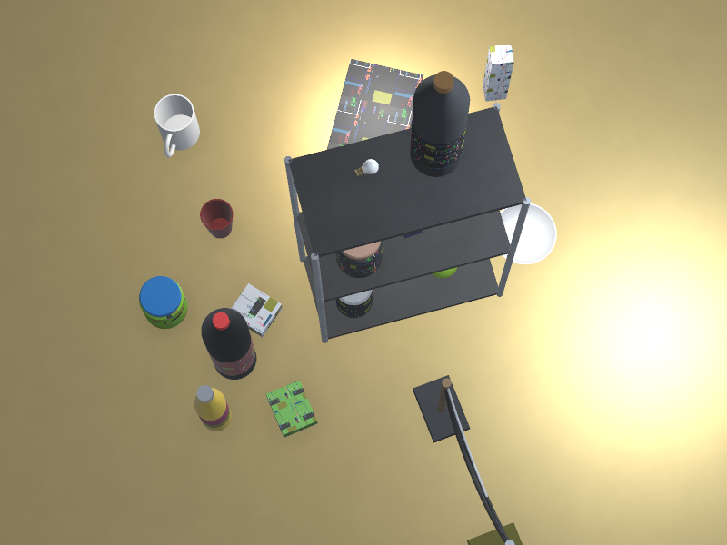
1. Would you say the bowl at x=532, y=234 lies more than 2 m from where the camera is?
yes
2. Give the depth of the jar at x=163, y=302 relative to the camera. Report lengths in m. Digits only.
3.11
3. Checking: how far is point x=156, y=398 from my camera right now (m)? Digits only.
3.16
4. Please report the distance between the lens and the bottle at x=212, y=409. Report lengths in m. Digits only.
2.98
